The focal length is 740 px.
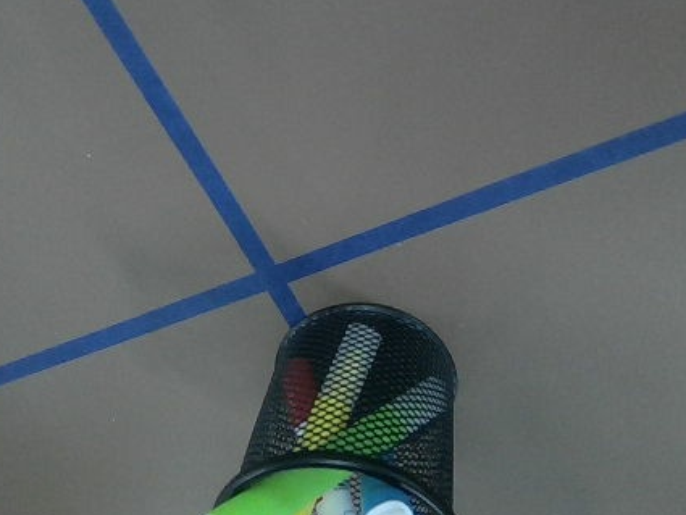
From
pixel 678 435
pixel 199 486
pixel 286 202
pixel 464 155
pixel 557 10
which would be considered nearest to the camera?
pixel 557 10

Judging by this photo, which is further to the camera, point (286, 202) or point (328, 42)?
point (286, 202)

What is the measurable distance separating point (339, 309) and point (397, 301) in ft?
0.083

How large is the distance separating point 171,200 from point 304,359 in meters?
0.085

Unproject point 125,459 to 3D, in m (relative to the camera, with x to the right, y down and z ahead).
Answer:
(-0.114, 0.105, 0.388)

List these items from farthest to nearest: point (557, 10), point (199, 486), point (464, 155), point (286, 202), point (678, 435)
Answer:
point (199, 486), point (678, 435), point (286, 202), point (464, 155), point (557, 10)

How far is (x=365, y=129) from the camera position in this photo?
0.280 metres

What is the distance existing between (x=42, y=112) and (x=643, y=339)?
0.854ft

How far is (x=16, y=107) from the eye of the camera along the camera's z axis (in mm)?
296

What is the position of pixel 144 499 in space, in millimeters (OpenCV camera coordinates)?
(-107, 131, 401)

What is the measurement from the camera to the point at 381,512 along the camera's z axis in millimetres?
220

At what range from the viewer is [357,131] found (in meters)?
0.281

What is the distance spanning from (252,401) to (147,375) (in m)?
0.052

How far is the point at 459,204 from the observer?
0.289 metres

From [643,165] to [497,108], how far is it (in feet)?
0.187

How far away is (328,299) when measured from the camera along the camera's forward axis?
320 millimetres

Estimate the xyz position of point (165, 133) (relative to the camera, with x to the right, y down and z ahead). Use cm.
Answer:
(-7.0, -4.9, 29.2)

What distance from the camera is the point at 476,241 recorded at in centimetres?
29.6

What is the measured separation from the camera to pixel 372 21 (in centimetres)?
26.0

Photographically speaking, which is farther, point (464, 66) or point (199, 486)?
point (199, 486)

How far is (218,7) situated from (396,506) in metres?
0.179

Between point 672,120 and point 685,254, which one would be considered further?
point 685,254

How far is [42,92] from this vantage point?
291 millimetres
